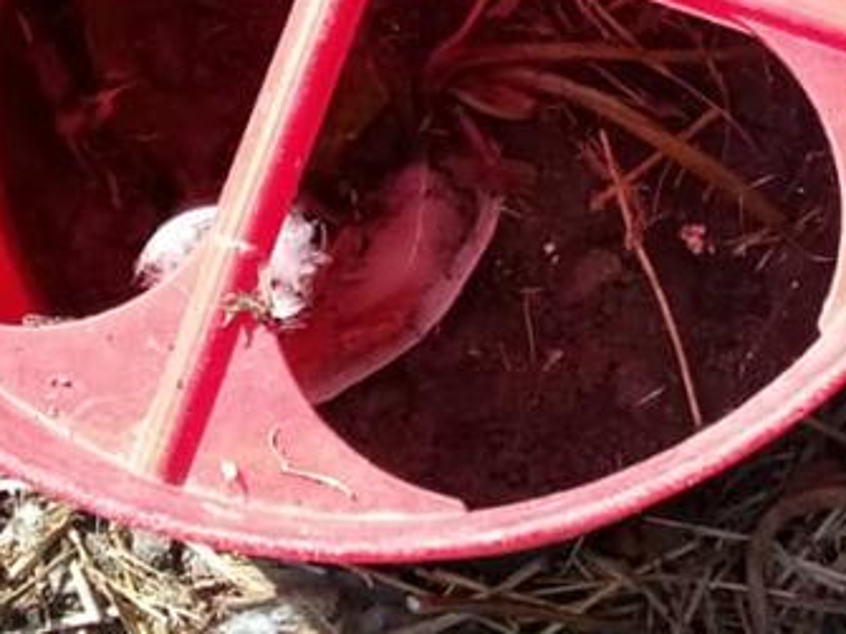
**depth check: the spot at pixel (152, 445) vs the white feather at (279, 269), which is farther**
The white feather at (279, 269)

